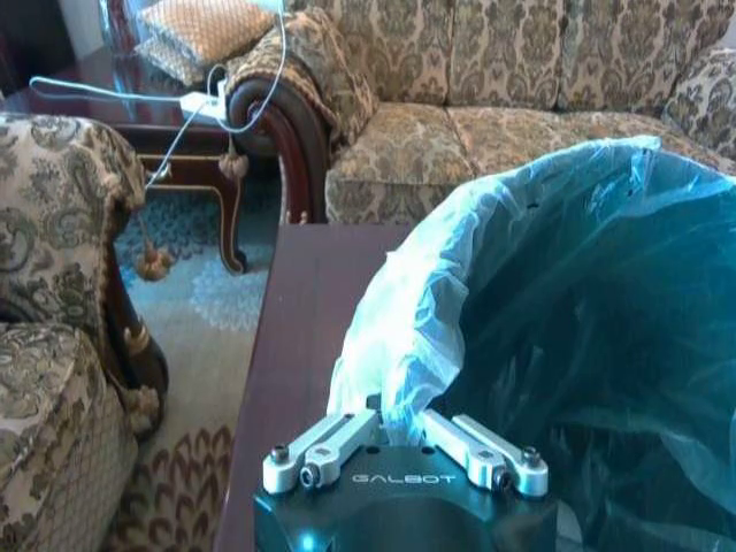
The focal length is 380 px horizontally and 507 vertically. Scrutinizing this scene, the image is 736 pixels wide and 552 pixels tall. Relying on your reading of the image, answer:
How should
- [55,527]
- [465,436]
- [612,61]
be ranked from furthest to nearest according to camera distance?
1. [612,61]
2. [55,527]
3. [465,436]

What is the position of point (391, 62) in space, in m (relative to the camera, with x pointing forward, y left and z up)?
(1.649, -0.084, 0.712)

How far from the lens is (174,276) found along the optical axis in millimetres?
1548

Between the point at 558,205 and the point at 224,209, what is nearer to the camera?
the point at 558,205

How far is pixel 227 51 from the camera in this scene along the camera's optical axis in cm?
147.8

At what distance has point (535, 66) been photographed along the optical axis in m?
1.695

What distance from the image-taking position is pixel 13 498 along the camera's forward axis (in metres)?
0.539

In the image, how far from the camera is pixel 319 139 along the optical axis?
127.3cm

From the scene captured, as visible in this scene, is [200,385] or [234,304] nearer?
[200,385]

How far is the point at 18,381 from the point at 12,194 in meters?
0.281

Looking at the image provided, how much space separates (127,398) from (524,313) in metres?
0.997

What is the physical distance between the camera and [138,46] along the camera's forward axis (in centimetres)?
163.0

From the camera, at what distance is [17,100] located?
53.70 inches

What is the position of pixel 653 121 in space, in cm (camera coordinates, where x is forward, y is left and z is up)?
(169.7, -128.4, 53.5)

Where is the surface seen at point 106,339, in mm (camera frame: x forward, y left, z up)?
(843, 604, -106)

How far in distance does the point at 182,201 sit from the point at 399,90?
1.131 metres

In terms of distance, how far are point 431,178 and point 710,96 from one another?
132.9cm

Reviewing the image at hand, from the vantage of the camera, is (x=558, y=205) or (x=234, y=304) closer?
(x=558, y=205)

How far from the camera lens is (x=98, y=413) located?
2.474 feet

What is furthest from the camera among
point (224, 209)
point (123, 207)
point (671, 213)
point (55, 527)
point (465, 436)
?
point (224, 209)

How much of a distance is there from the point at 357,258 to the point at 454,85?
1.150 m

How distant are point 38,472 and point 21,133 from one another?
500 mm

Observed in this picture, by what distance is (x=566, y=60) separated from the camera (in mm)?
1698
